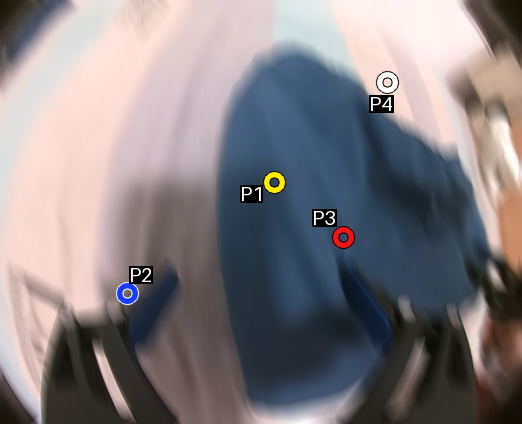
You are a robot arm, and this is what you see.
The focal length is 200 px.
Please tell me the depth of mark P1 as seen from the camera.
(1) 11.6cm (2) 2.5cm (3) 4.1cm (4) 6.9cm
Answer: (1)
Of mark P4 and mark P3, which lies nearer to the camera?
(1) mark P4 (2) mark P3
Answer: (2)
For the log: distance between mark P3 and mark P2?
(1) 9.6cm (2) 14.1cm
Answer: (2)
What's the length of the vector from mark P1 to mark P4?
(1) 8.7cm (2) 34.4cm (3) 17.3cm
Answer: (2)
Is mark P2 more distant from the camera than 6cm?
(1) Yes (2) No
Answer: (1)
